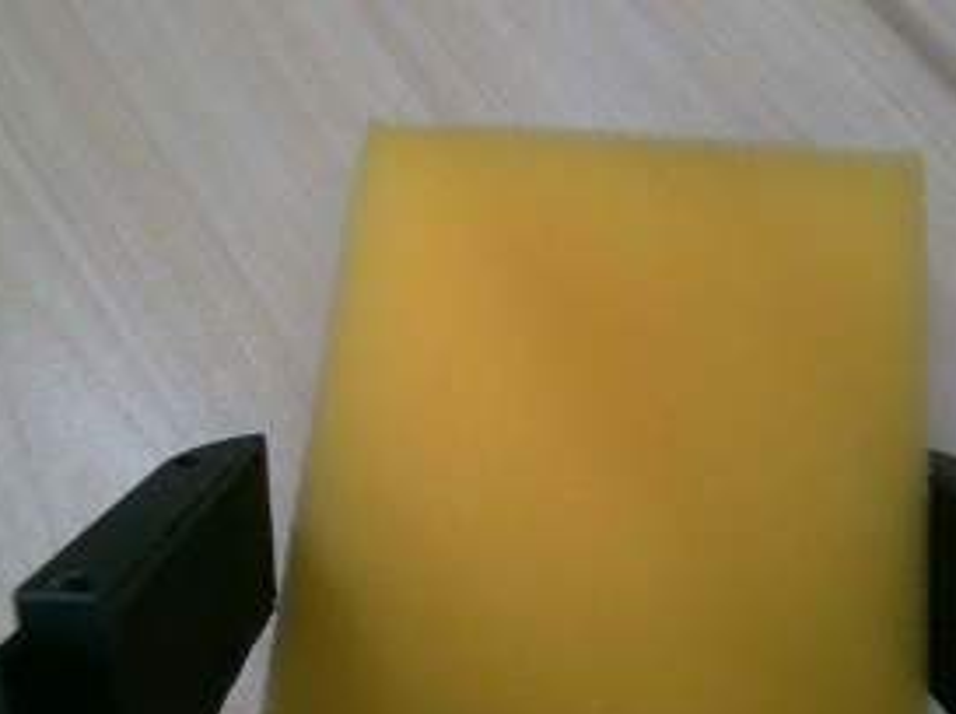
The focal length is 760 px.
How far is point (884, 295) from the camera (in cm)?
8.5
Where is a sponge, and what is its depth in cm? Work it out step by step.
Position in the image: (611, 488)
Edge pixels: (302, 483), (922, 483)
Apparent span = 922 - 302 = 620 px
Actual span: about 6.8 cm
Depth = focal length * actual span / apparent span = 760 * 6.8 / 620 = 8.3 cm
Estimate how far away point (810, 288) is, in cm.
8.5
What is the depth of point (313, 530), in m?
0.084
